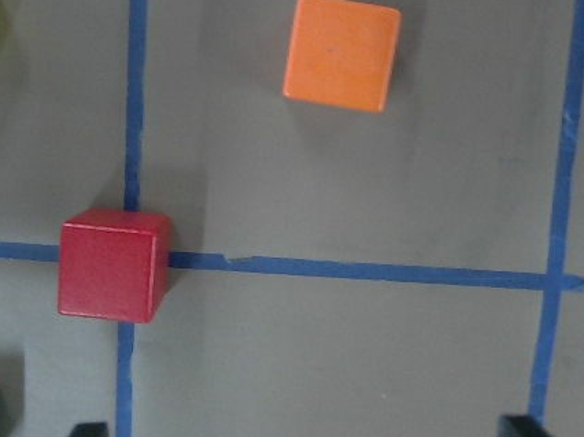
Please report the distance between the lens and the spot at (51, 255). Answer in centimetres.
I'd say 36.6 cm.
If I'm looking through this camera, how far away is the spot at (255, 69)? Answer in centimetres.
Around 35.1 cm.
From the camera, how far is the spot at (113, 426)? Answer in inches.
15.2 in from the camera.
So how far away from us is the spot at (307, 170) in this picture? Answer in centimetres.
Looks like 36.2 cm.
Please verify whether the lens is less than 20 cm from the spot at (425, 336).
No.
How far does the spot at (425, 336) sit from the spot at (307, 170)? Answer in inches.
Approximately 4.7 in.
